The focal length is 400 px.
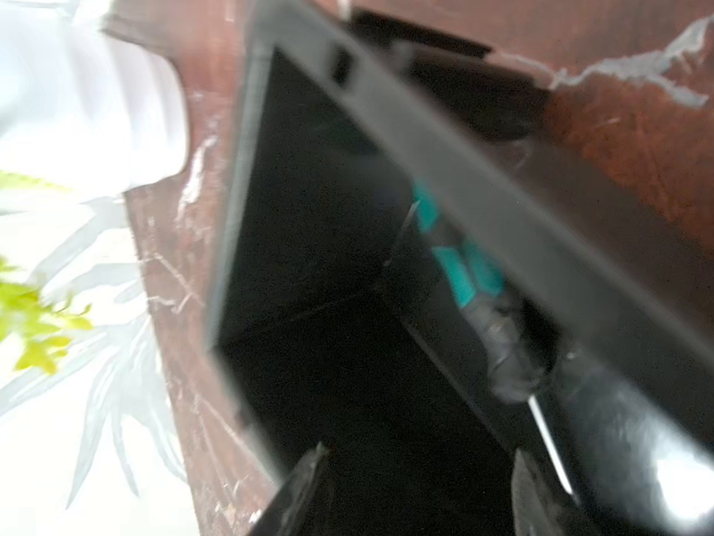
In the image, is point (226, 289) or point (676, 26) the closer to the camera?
point (676, 26)

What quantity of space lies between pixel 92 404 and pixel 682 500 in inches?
25.61

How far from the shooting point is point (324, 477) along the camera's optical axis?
0.095m

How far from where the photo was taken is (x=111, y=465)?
594mm

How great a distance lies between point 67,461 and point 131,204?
1.019ft

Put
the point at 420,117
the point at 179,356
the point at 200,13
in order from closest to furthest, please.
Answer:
the point at 420,117, the point at 200,13, the point at 179,356

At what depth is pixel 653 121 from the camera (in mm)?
94

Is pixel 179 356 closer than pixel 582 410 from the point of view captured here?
No

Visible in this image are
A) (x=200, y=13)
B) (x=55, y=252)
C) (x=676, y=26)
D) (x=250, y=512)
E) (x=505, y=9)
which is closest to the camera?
(x=676, y=26)

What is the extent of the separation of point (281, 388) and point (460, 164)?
11.5cm

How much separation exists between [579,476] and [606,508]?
0.037ft

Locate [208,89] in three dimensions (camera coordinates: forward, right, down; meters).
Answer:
(0.294, -0.102, -0.120)

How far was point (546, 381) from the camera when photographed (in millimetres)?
130

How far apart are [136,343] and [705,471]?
65.3 cm

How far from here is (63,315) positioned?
338 millimetres

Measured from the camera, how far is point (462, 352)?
0.162 metres

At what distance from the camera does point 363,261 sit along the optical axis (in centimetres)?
17.2

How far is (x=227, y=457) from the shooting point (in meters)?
0.423

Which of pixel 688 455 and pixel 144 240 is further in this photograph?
pixel 144 240

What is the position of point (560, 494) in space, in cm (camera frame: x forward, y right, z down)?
(7.4, 4.0, 4.1)

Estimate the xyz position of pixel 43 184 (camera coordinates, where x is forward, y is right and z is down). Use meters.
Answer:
(0.239, -0.164, -0.043)

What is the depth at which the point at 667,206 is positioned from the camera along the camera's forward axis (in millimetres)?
96

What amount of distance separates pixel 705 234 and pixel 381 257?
119 millimetres
